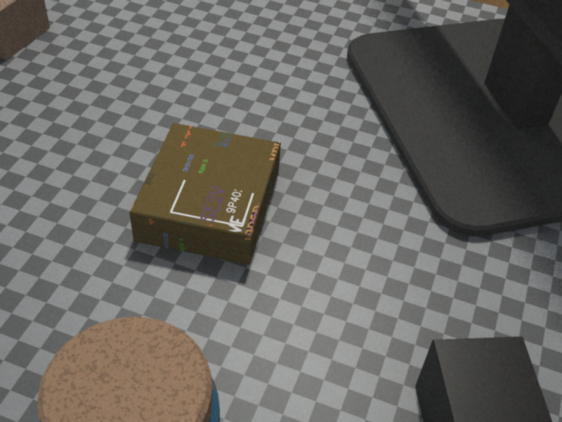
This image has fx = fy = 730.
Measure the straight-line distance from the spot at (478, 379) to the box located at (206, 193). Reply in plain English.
Looks like 0.192 meters.
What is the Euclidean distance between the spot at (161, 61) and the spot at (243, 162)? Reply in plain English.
Roughly 0.159 meters.
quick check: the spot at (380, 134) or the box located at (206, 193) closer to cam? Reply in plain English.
The box located at (206, 193), by the look of it.
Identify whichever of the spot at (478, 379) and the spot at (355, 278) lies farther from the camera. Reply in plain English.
The spot at (355, 278) lies farther out.
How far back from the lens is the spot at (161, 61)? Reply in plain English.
I'd say 0.577 meters.
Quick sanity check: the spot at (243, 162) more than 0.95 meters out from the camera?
no
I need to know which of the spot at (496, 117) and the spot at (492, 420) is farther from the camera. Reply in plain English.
It would be the spot at (496, 117).
